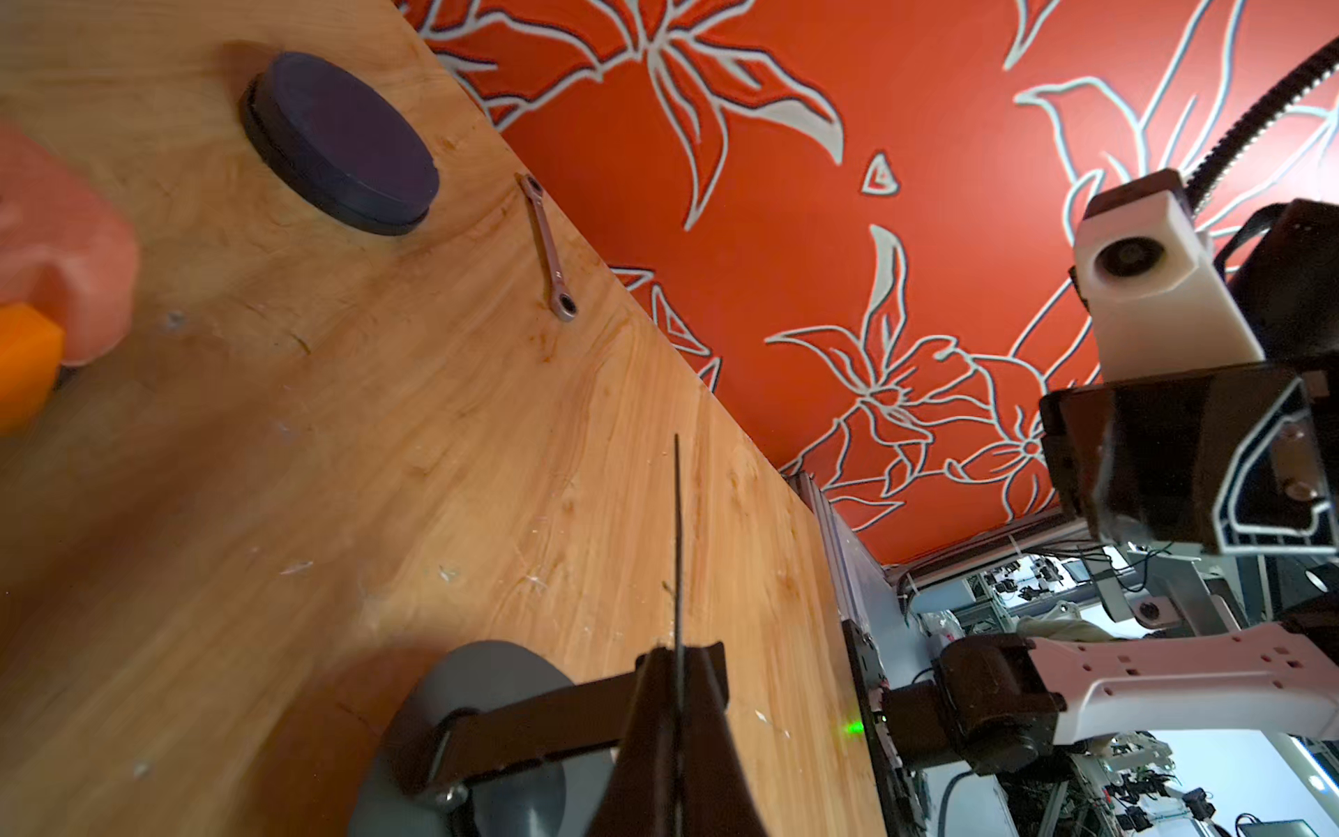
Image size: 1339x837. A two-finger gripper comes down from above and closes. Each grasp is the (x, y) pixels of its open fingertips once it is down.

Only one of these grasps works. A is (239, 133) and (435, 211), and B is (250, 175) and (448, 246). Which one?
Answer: A

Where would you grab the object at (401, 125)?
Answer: [[239, 73], [430, 223]]

